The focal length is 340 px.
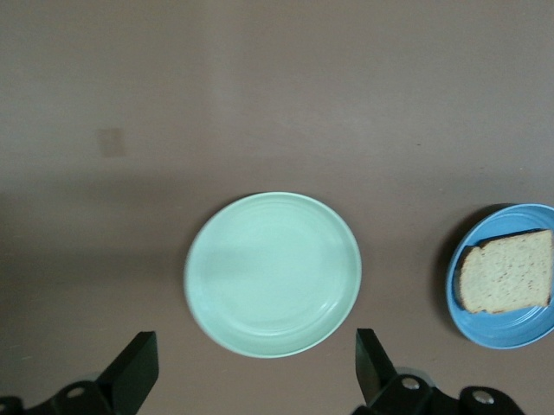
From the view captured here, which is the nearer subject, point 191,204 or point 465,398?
point 465,398

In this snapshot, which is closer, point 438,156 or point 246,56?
point 246,56

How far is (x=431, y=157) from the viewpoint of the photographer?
40.7 centimetres

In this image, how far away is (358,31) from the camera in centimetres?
36.8

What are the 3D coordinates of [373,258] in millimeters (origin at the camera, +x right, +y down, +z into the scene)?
(117, 59, 419)

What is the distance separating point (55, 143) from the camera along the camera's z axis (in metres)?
0.34

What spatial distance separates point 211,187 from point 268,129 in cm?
9.1

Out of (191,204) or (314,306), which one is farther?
(314,306)

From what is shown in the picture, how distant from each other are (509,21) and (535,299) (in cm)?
35.4

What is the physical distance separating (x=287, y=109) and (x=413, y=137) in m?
0.15

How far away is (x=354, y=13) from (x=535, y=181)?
314 millimetres

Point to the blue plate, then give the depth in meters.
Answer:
(502, 328), 0.455 meters

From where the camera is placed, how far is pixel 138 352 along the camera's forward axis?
5.11 inches

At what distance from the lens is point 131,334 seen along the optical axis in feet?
1.29

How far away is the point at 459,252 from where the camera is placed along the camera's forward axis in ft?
1.34

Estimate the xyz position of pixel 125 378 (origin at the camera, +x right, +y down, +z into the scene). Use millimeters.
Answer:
(-55, 59, 118)

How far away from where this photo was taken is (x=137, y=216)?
369mm

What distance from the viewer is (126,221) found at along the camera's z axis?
14.51 inches
